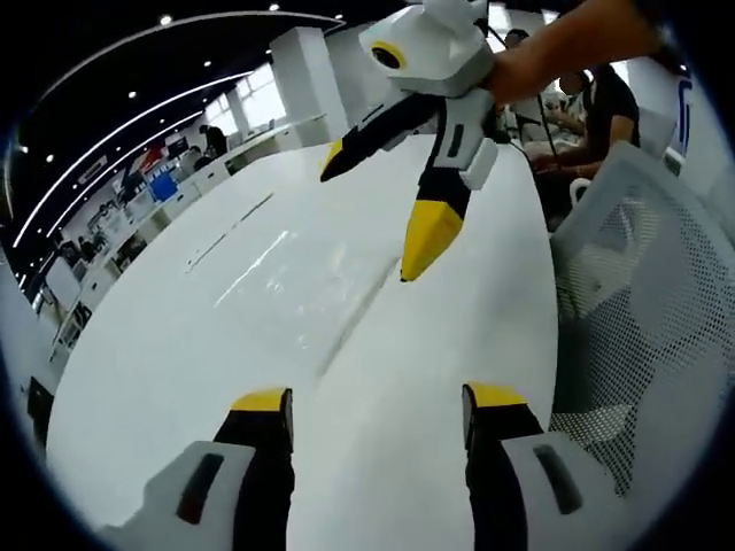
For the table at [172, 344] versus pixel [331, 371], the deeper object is the table at [172, 344].
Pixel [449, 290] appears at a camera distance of 234 millimeters.
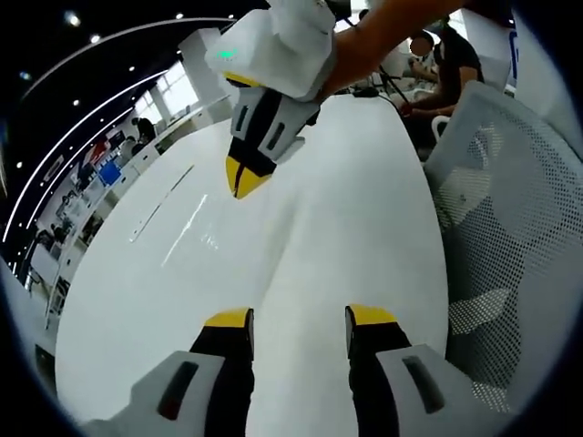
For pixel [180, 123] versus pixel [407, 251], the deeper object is pixel [180, 123].
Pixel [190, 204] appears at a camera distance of 361 millimeters.
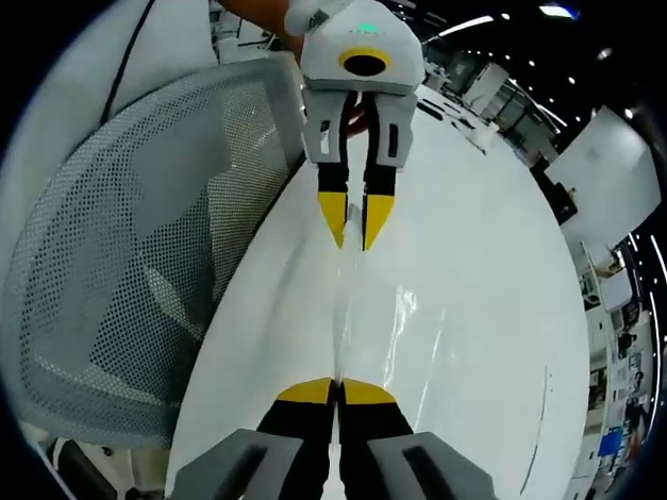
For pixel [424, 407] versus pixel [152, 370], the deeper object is pixel [424, 407].
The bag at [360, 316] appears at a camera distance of 217 millimeters.
